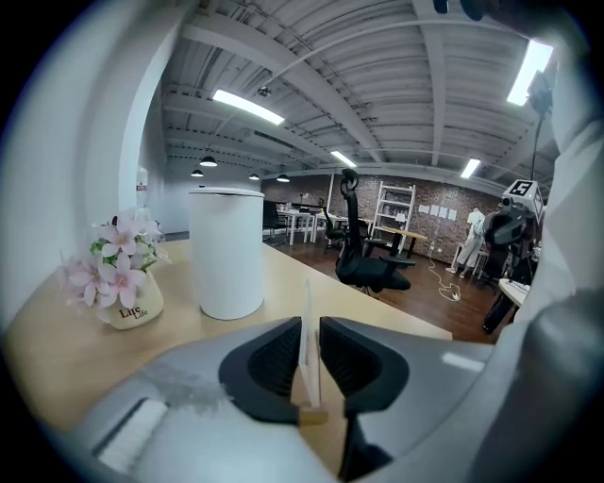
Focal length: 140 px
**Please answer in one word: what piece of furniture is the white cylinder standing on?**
Table

**Camera-to-point @ <226, 252> range? Roughly is fine.**
0.2 metres.

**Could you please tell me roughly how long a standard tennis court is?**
About 24 metres (78 feet)

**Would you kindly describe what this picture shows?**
A wide-angle view from a gripper shows a light wooden table with a white cylinder and a pot of pink flowers, in an office-like room with chairs, desks, shelves and a brick wall.

**Distance of the spot at <315, 221> from the lens? Roughly is fine.**
3.5 metres.

**Which one is farther, camera-wise: the spot at <422, 232> or the spot at <244, 280>?**
The spot at <422, 232>.

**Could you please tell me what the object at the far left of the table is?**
It is a small pot of pink flowers with green leaves.

